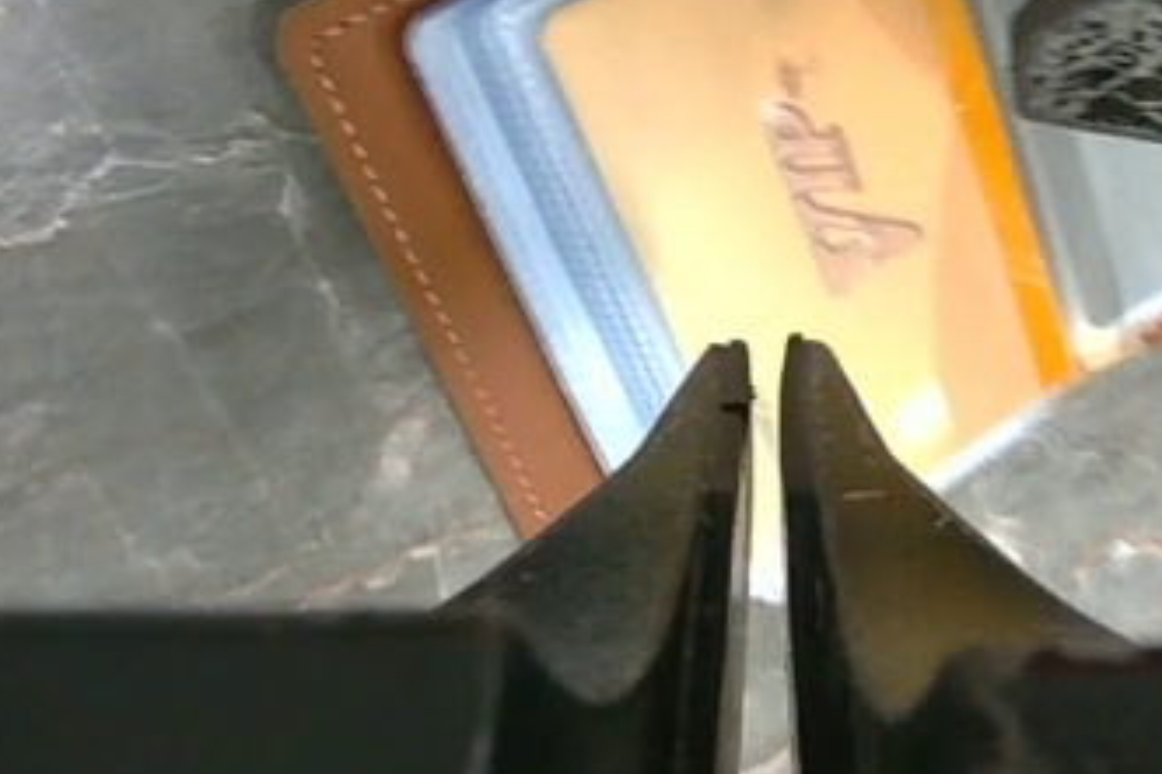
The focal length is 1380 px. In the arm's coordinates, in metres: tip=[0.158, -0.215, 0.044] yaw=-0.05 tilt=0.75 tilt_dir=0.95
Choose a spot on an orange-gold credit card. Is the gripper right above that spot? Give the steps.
Orange-gold credit card: at (761, 113)
Where the gripper would land: (653, 307)
Error right in the picture ≈ 0.015 m
Error up in the picture ≈ 0.024 m
Picture right, in the arm's axes = (cos(yaw), sin(yaw)) = (cos(-0.05), sin(-0.05)) = (0.999, -0.050)
Picture up, in the arm's axes = (-sin(yaw), cos(yaw)) = (0.050, 0.999)
Move = error right × picture right + error up × picture up = 0.015 × (0.999, -0.050) + 0.024 × (0.050, 0.999) = (0.016, 0.023) m
New position = tip + move = (0.158, -0.215) + (0.016, 0.023) = (0.174, -0.192) m
Length of the move = √(0.016² + 0.023²) = 0.028 m
Lined up (within 0.02 m)? 0.028 ≥ 0.02, so no
